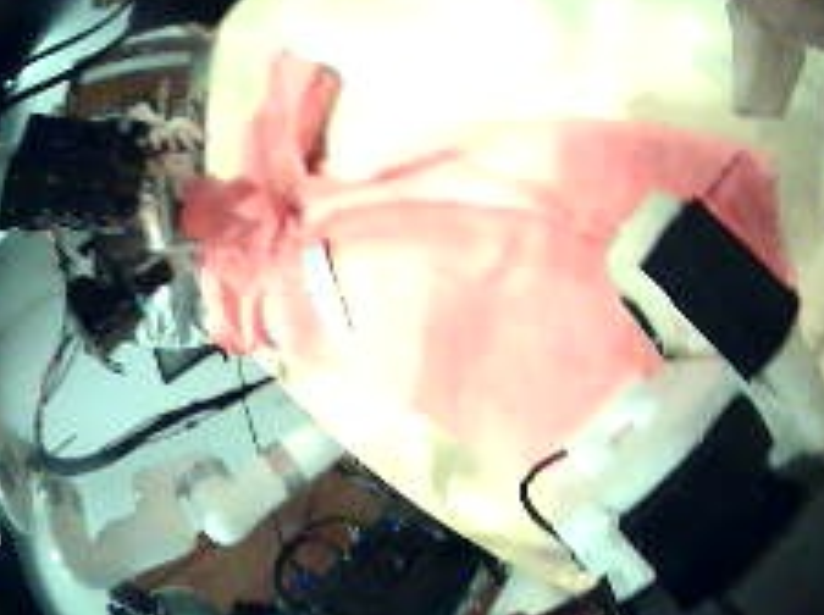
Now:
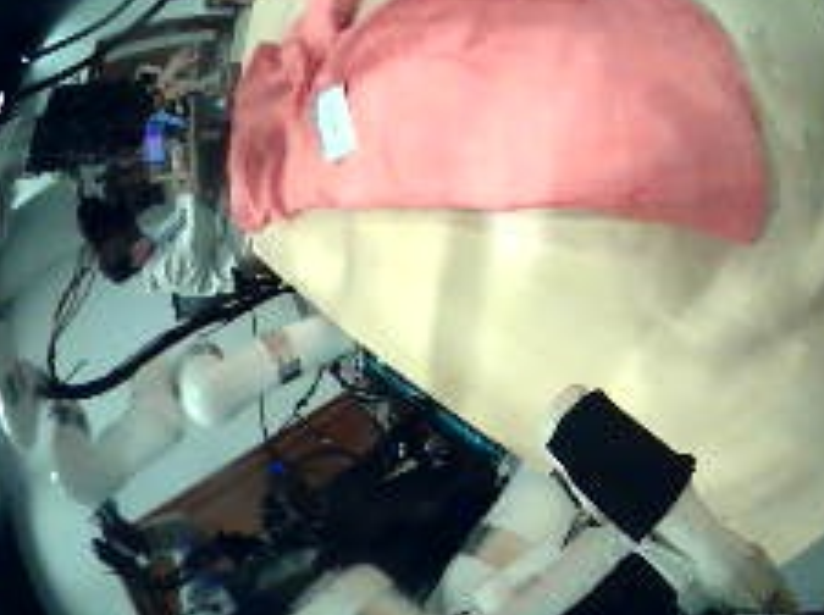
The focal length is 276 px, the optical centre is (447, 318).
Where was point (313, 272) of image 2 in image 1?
[306, 391]
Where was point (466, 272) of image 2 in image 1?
[471, 463]
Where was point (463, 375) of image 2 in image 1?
[466, 518]
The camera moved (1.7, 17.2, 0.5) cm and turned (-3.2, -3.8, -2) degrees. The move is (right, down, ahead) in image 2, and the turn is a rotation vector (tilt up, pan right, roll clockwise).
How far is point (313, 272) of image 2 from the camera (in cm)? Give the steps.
Same point in image 1: (306, 391)
Lens distortion: too large to triangulate
Estimated depth ≈ 44.5 cm
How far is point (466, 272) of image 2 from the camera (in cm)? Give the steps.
Same point in image 1: (471, 463)
Lens distortion: too large to triangulate
Estimated depth ≈ 25.1 cm
